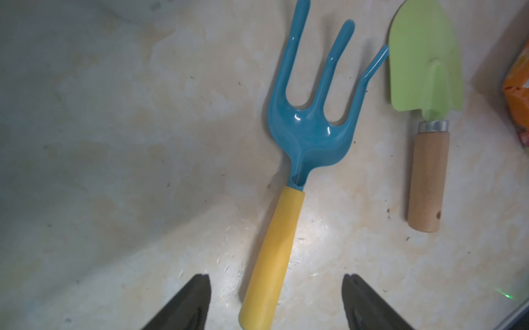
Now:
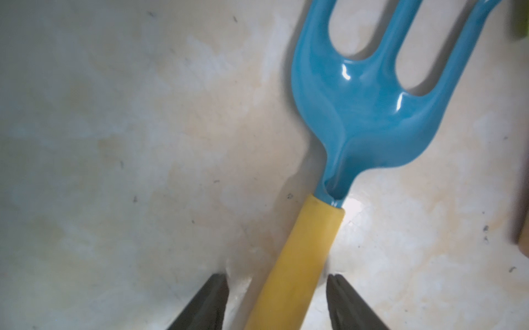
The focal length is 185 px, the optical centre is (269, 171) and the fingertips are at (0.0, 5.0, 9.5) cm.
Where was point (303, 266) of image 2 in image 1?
[283, 230]
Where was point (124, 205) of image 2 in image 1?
[160, 188]
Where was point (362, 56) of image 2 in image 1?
[305, 107]
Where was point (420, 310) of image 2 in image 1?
[354, 267]
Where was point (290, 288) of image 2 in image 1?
[277, 246]
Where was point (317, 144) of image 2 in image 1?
[285, 155]
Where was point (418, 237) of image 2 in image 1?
[348, 215]
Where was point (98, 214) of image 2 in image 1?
[141, 194]
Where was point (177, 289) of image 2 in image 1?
[189, 250]
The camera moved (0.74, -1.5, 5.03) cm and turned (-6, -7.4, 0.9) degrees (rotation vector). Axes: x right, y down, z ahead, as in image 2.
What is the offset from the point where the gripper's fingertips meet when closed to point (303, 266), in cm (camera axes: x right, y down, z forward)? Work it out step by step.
Same point in image 1: (283, 230)
Lens distortion: small
Without the rotation = (283, 230) rotated by (6, 7.4, -0.9) degrees = (307, 210)
Parallax in y = 210 − 266 = -56 px
Pixels from centre = 210 − 171 = 39 px
Depth = (focal length × move down − pixels from centre × move ahead) ÷ parallax = (185 × (-1.5) − 39 × 5.03) ÷ (-56) = (-277.5 − 196.17) ÷ (-56) = -473.67 ÷ (-56) = 8.5 cm
Right of the camera ≈ 1.5 cm
Down from the camera ≈ 4.1 cm
From the fingertips = (right, down, depth) − fingertips = (1.5, 4.1, 8.5) − (0.0, 5.0, 9.5) = (1.5, -0.9, -1.0) cm
Between the fingers? maybe
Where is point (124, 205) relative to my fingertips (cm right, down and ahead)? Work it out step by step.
Same point in image 1: (160, 188)
Lens distortion: small
Without the rotation = (160, 188) rotated by (6, 7.4, -0.9) degrees = (191, 170)
Parallax in x = 191 − 124 = 67 px
Pixels from centre = 191 − 269 = -78 px
Depth = (focal length × move right − pixels from centre × move ahead) ÷ parallax = (185 × 0.74 − (-78) × 5.03) ÷ 67 = (136.9 − (-392.34)) ÷ 67 = 529.24 ÷ 67 = 7.9 cm
Right of the camera ≈ -6.2 cm
Down from the camera ≈ 1.3 cm
From the fingertips = (right, down, depth) − fingertips = (-6.2, 1.3, 7.9) − (0.0, 5.0, 9.5) = (-6.2, -3.7, -1.6) cm
Between the fingers? no
